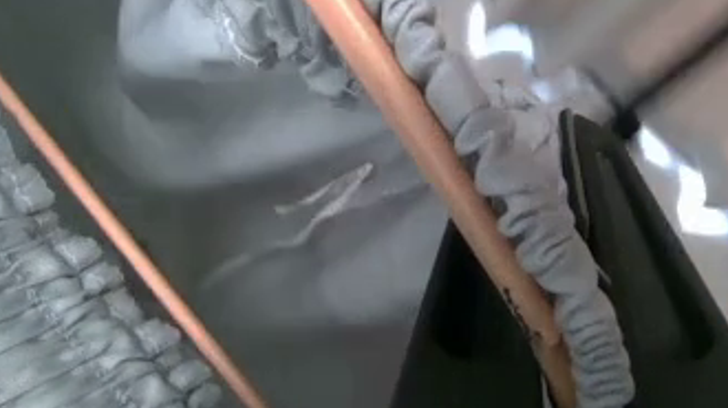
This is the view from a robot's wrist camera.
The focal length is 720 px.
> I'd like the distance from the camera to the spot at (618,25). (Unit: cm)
Around 123.8cm.
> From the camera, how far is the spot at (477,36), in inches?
Roughly 56.8in from the viewpoint.
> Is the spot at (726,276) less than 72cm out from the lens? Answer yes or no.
no
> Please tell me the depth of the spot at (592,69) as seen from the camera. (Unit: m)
Somewhere near 1.420m.
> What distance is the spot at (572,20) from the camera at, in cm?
Close to 132.4cm.
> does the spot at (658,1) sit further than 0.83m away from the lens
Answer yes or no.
yes
